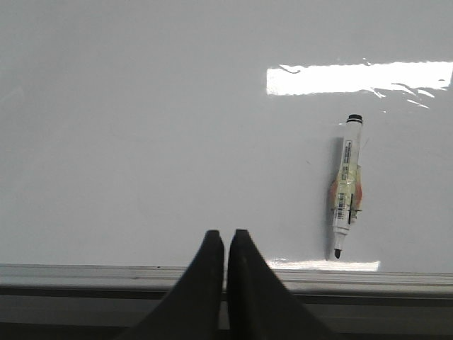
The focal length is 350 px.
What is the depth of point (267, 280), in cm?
8.3
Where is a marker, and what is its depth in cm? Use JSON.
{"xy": [347, 187], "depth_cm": 32.1}
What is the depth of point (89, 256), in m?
0.33
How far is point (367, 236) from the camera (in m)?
0.33
